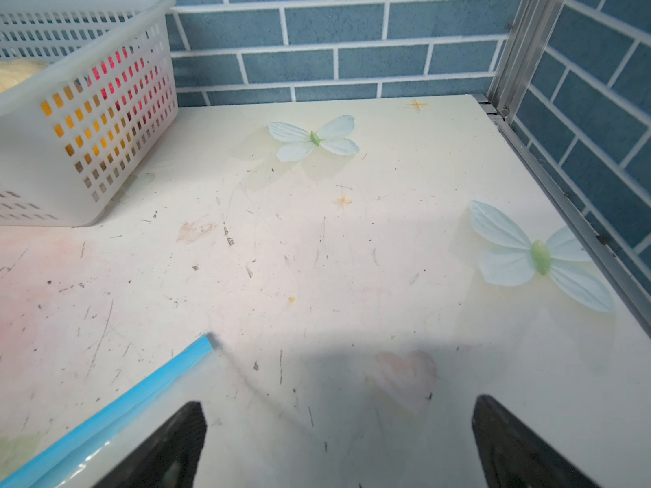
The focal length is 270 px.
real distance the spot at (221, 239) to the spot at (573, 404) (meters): 0.254
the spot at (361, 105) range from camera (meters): 0.370
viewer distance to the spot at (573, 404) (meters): 0.143
